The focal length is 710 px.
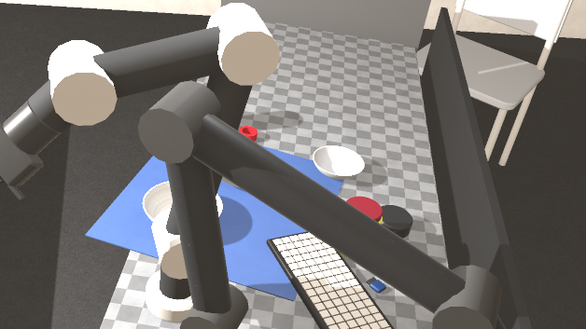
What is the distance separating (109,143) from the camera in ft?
9.024

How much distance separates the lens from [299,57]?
2.214m

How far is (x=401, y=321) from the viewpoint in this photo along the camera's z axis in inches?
53.21

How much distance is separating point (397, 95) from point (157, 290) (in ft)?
3.549

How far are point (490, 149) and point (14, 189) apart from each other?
76.86 inches

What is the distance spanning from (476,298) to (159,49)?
540mm

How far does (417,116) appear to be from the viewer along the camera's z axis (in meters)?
2.021

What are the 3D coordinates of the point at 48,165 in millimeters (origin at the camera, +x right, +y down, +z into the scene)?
(-881, 4, 2585)

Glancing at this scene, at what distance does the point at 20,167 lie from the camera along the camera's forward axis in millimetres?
1014

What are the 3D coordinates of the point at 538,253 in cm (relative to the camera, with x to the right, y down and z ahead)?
(89.6, 32.6, 258.3)

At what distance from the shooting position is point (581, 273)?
8.288ft

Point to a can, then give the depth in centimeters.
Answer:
[397, 220], 155.1 centimeters

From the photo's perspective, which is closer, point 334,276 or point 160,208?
point 334,276

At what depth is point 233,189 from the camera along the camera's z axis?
160.9 centimetres

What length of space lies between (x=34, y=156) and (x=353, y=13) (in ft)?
5.000

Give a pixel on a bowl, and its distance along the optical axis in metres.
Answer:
[338,162], 1.753 metres

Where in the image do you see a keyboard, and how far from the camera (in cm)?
[339,303], 133.8 cm

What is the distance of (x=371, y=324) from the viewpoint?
130.5 centimetres
